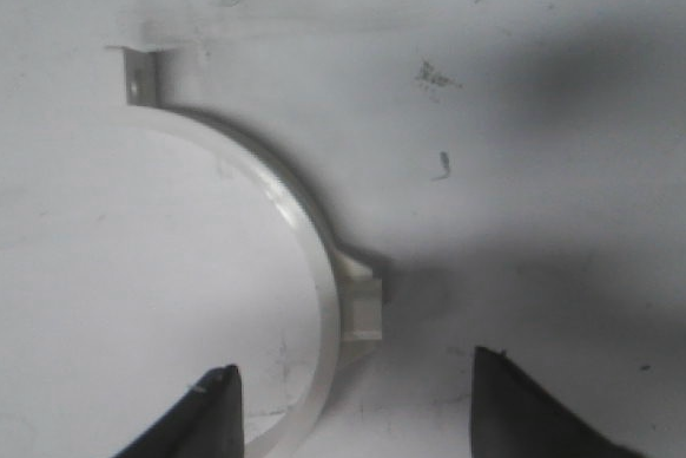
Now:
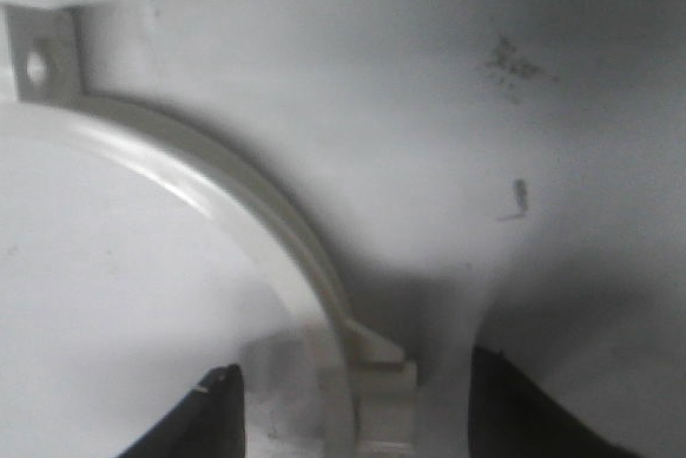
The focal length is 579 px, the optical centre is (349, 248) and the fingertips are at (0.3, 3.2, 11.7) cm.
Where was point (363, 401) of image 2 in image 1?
[346, 303]
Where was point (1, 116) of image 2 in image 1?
[115, 113]
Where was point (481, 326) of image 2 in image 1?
[427, 257]
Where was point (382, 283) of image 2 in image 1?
[358, 229]
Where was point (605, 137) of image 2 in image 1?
[496, 123]
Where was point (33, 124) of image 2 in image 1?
[134, 119]
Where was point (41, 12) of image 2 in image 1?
[139, 53]
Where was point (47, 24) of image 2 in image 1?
[141, 60]
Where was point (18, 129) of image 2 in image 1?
[124, 122]
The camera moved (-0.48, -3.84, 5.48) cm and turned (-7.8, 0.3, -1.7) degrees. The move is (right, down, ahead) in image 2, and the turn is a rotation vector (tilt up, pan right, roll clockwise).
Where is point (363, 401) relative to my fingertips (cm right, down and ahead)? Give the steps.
In image 1: (346, 303)
Lens distortion: small
Corrected for the turn = (346, 303) rotated by (7.8, -0.3, 1.7) degrees = (343, 224)
Disparity in y = 224 - 401 = -177 px
Pixels from centre = 224 - 248 = -24 px
Depth = (focal length * move down - pixels from centre * move ahead) / disparity = (579 * (-3.84) - (-24) * 5.48) / (-177) = (-2223.36 - (-131.52)) / (-177) = -2091.84 / (-177) = 11.8 cm
Right of the camera = (x - centre x) * depth / focal length = (363 - 349) * 11.8 / 579 = 0.3 cm
Down from the camera = (y - centre y) * depth / focal length = (401 - 248) * 11.8 / 579 = 3.1 cm
Offset = (right, down, depth) - fingertips = (0.3, 3.1, 11.8) - (0.3, 3.2, 11.7) = (0.0, -0.1, 0.1) cm
Between the fingers? yes
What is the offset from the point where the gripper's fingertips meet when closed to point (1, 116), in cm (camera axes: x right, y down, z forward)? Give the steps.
In image 1: (115, 113)
Lens distortion: small
Corrected for the turn = (115, 113) rotated by (7.8, -0.3, 1.7) degrees = (107, 19)
Disparity in x = 107 - 1 = 106 px
Pixels from centre = 107 - 349 = -242 px
Depth = (focal length * move right - pixels from centre * move ahead) / disparity = (579 * (-0.48) - (-242) * 5.48) / 106 = (-277.92 - (-1326.16)) / 106 = 1048.24 / 106 = 9.9 cm
Right of the camera = (x - centre x) * depth / focal length = (1 - 349) * 9.9 / 579 = -6.0 cm
Down from the camera = (y - centre y) * depth / focal length = (116 - 248) * 9.9 / 579 = -2.3 cm
Offset = (right, down, depth) - fingertips = (-6.0, -2.3, 9.9) - (0.3, 3.2, 11.7) = (-6.3, -5.5, -1.8) cm
Between the fingers? no
